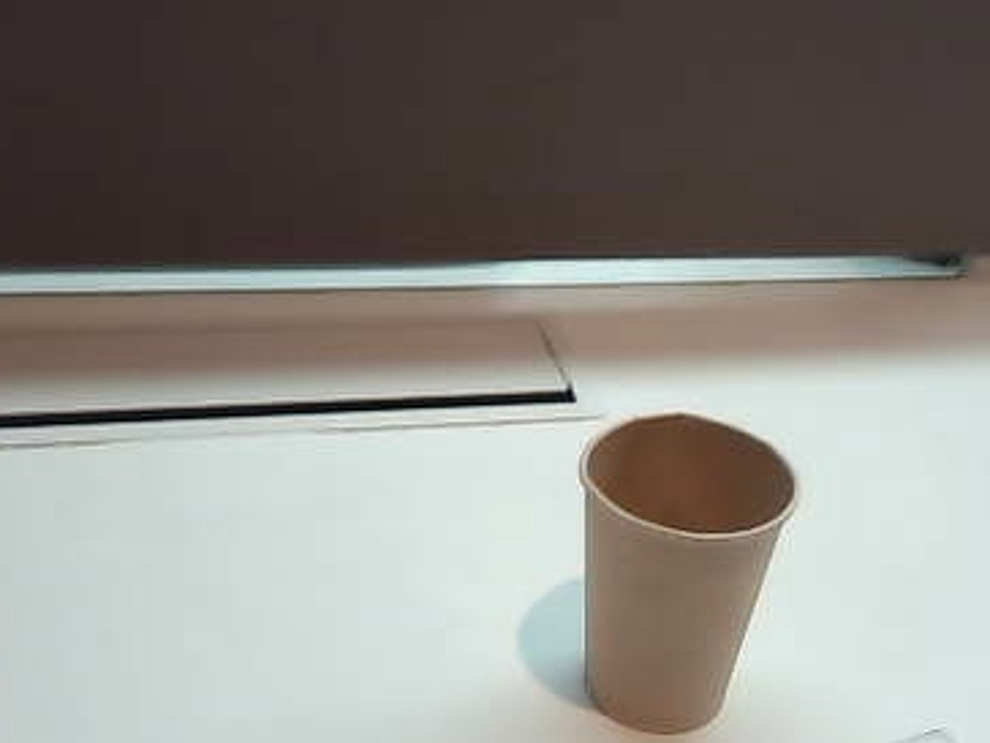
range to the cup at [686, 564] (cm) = 38
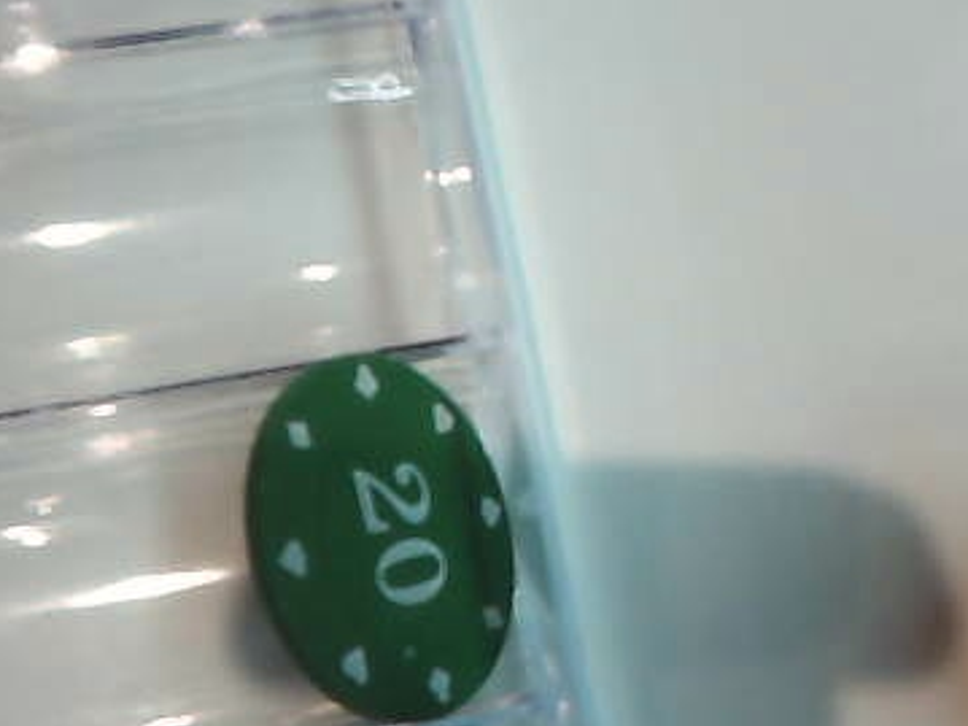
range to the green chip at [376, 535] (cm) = 13
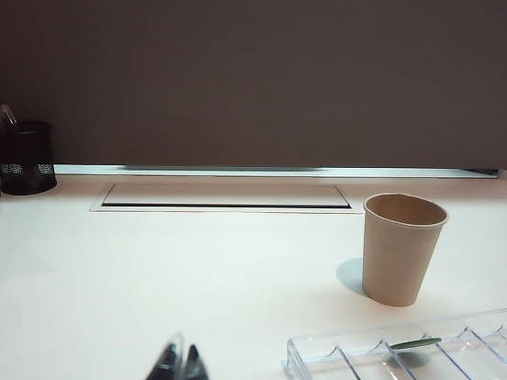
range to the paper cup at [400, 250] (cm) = 37
